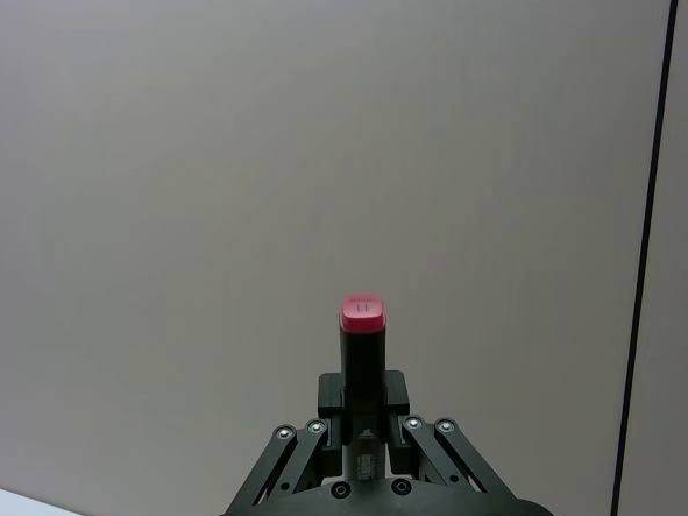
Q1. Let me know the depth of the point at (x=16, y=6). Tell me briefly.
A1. The point at (x=16, y=6) has a depth from the camera of 43.9 cm.

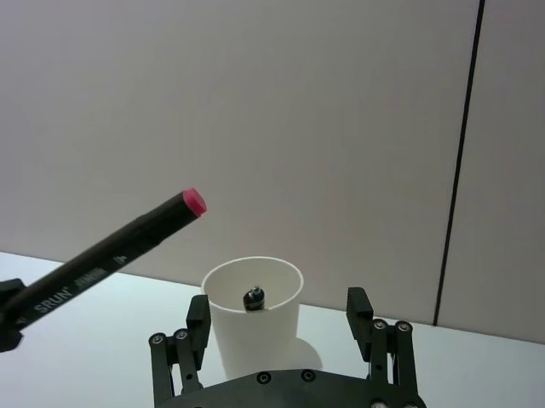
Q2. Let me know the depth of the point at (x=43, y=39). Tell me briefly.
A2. The point at (x=43, y=39) has a depth from the camera of 42.4 cm.

